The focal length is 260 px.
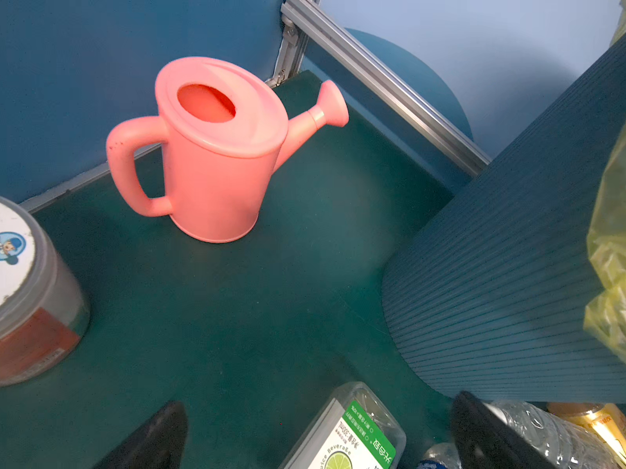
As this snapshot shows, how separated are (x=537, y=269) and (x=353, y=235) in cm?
20.2

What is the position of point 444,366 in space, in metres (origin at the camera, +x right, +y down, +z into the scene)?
(0.131, 0.124, 0.253)

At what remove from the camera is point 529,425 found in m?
0.248

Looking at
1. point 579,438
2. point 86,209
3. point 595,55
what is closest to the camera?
point 86,209

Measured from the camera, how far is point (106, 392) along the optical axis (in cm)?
17.9

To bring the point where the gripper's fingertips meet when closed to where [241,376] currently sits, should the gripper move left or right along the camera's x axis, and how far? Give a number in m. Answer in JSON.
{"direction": "left", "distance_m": 0.060}

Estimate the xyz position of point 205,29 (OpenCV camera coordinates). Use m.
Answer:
(-0.123, -0.218, 0.321)

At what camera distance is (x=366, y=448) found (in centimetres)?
19.1

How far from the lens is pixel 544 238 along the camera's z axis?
0.169 metres

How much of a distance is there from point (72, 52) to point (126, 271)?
0.167 m

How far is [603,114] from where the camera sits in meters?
0.156

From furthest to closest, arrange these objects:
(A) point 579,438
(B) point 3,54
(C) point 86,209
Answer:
(A) point 579,438, (C) point 86,209, (B) point 3,54

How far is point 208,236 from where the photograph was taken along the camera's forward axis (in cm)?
25.5

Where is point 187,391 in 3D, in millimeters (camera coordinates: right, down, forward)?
(-98, 114, 198)

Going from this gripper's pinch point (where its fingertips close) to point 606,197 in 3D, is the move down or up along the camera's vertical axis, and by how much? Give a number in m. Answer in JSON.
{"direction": "up", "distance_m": 0.075}

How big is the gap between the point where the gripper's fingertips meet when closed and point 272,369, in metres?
0.155

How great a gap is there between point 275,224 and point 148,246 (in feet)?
0.416

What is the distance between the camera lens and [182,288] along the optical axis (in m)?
0.233

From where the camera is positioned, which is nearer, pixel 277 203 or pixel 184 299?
pixel 184 299

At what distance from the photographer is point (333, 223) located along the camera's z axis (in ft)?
1.132

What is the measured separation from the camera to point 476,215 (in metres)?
0.221

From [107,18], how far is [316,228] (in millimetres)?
255

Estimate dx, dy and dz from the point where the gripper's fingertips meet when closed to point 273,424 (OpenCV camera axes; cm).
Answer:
(-3.2, 9.1, 11.9)

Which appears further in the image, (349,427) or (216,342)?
(216,342)

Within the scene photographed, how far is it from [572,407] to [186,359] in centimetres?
42.9

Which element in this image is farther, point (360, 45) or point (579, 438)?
point (360, 45)

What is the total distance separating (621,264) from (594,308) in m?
0.024
